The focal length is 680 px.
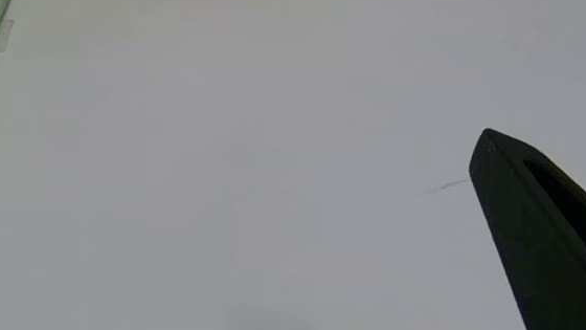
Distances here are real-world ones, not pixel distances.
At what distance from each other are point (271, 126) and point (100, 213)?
0.087 m

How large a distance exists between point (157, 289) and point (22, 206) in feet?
0.211

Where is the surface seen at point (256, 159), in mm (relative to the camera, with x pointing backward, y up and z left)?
(-279, 2, 15)

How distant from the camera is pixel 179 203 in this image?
25.4cm

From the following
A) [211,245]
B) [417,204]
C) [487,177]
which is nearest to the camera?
[487,177]

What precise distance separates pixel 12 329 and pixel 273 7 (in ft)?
0.756

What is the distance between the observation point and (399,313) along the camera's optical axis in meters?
0.232

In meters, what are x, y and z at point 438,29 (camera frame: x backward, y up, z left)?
(-0.372, 0.069, -0.072)

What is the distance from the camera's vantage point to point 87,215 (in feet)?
0.800

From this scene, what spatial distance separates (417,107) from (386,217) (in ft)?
0.240

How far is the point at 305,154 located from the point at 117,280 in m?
0.099

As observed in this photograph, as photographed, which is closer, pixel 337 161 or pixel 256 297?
pixel 256 297

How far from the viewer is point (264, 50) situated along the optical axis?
1.113 ft

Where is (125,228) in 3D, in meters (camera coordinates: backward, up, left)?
(-0.241, -0.023, 0.061)

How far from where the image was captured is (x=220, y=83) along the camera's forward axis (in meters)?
0.316

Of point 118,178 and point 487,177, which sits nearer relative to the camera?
point 487,177

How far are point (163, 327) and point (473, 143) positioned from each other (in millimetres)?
159

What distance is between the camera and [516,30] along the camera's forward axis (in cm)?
38.0

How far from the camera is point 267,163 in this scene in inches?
10.96

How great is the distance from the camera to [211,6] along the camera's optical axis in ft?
1.199

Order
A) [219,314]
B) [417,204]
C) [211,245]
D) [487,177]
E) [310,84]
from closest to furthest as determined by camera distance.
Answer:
[487,177] → [219,314] → [211,245] → [417,204] → [310,84]

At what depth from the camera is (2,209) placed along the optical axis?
0.786 feet

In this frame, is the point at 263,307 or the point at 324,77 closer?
the point at 263,307
